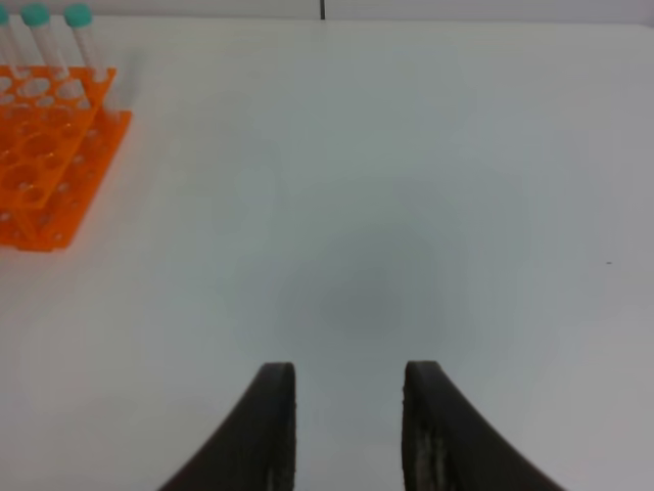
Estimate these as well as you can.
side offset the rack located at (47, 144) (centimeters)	20.4 to the left
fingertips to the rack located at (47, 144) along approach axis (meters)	0.347
